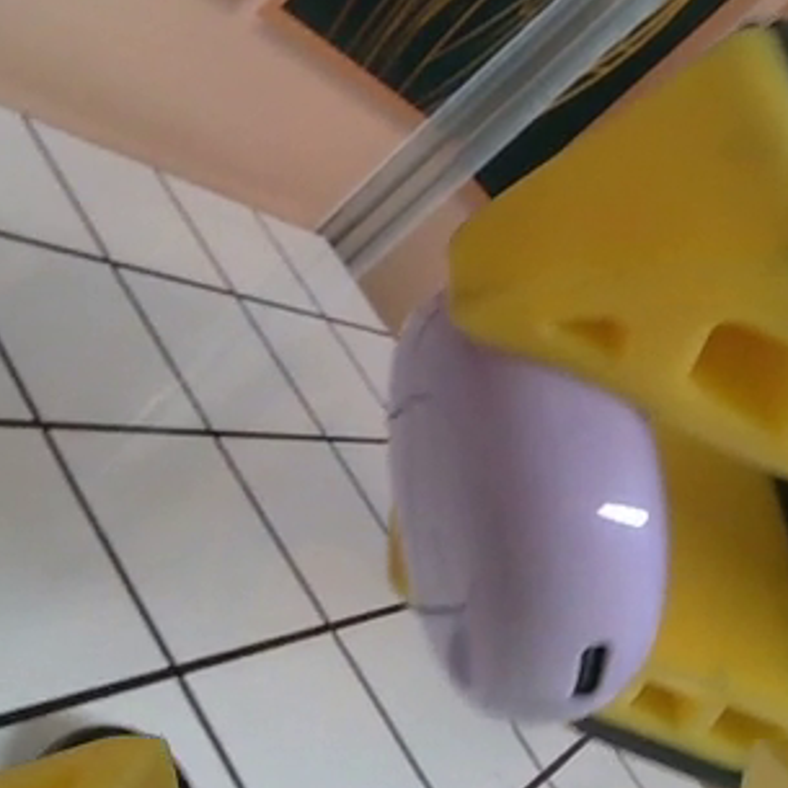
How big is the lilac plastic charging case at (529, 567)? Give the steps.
True span ~ 3.5 cm
Opposite edges: (529, 362), (529, 719)
Apparent span = 719 - 362 = 357 px
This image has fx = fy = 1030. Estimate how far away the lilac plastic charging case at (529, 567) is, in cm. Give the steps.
Depth = focal length * true span / apparent span = 1030 * 3.5 / 357 = 10.1 cm
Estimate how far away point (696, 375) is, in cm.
9.3
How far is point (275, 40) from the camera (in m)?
0.615
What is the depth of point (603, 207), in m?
0.094
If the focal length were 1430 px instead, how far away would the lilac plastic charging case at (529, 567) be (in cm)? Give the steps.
Depth = focal length * true span / apparent span = 1430 * 3.5 / 357 = 14.0 cm
